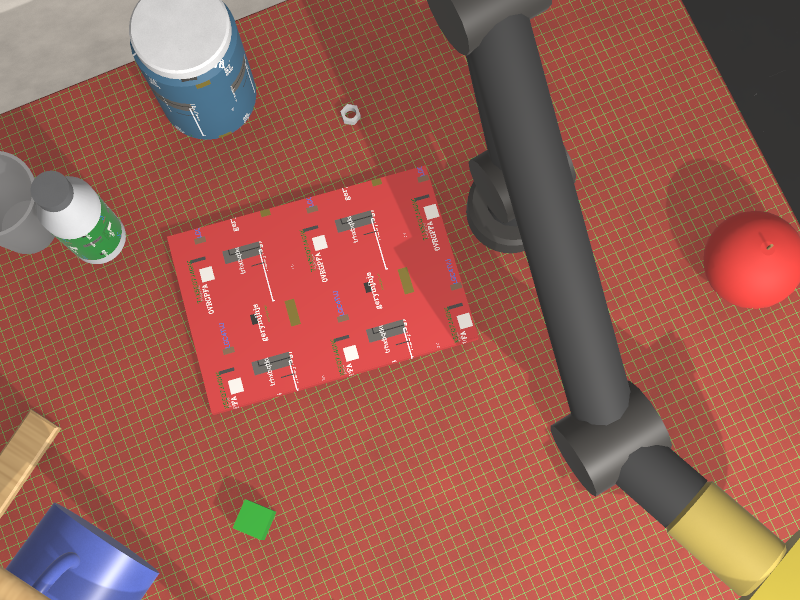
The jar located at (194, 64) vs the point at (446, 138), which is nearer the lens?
jar located at (194, 64)
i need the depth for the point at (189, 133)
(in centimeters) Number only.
103.1
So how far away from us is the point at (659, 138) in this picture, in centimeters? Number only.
104.4
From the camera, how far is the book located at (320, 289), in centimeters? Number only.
100.5
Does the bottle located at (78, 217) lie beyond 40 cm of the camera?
Yes
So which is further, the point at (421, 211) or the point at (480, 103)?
point at (421, 211)
